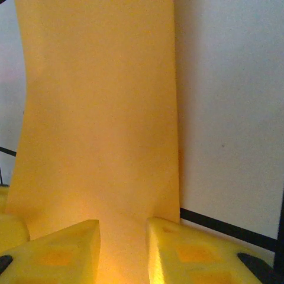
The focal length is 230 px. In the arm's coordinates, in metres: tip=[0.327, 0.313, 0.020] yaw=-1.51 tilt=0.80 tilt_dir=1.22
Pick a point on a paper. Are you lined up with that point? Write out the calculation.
Paper: at (100, 119)
Spot straight below the gripper: (134, 223)
Offset right in the image ≈ -0.016 m
Offset up in the image ≈ 0.044 m
Image right, in the arm's axes = (cos(yaw), sin(yaw)) = (cos(-1.51), sin(-1.51)) = (0.061, -0.998)
Image up, in the arm's axes = (-sin(yaw), cos(yaw)) = (0.998, 0.061)
Move = offset right × image right + offset up × image up = -0.016 × (0.061, -0.998) + 0.044 × (0.998, 0.061) = (0.043, 0.019) m
New position = tip + move = (0.327, 0.313) + (0.043, 0.019) = (0.370, 0.332) m
Distance to move = √(0.043² + 0.019²) = 0.047 m
Lined up (within 0.02 m)? 0.047 ≥ 0.02, so no
